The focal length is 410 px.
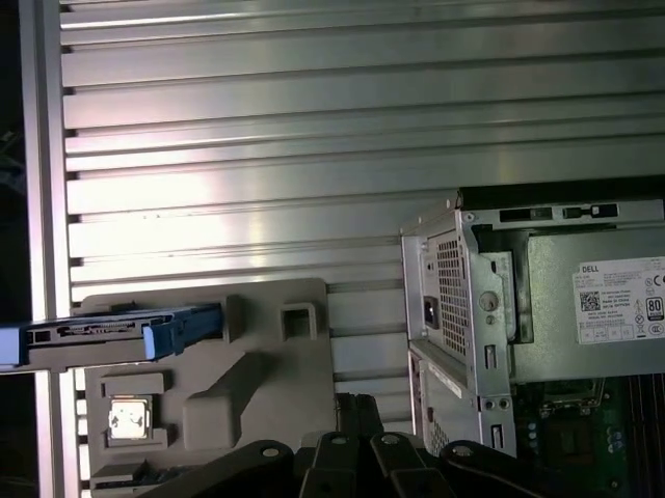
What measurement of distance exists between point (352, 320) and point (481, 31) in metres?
0.294

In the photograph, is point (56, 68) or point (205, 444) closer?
point (205, 444)

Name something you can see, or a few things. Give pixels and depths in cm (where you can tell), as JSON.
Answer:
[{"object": "desk", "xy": [312, 126], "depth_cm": 37.5}, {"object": "disk", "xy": [114, 334], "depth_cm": 21.4}, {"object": "grey holder", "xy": [261, 383]}]

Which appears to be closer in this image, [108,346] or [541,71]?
[108,346]

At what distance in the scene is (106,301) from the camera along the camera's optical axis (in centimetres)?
36.2

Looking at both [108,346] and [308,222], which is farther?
[308,222]

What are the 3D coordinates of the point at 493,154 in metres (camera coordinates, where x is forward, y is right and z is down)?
(0.376, 0.147, -0.092)

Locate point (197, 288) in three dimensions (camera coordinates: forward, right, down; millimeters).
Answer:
(366, -120, 31)

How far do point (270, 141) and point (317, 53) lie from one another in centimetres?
9.4

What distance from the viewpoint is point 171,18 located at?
379mm

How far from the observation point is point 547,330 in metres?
0.212

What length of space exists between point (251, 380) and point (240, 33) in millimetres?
310

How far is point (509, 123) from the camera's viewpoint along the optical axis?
37.7 centimetres

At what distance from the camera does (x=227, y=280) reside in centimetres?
36.9

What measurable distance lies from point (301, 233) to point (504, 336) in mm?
214

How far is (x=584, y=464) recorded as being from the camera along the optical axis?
1.131 ft

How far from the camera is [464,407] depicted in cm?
21.5

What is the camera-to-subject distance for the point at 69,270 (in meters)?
0.369
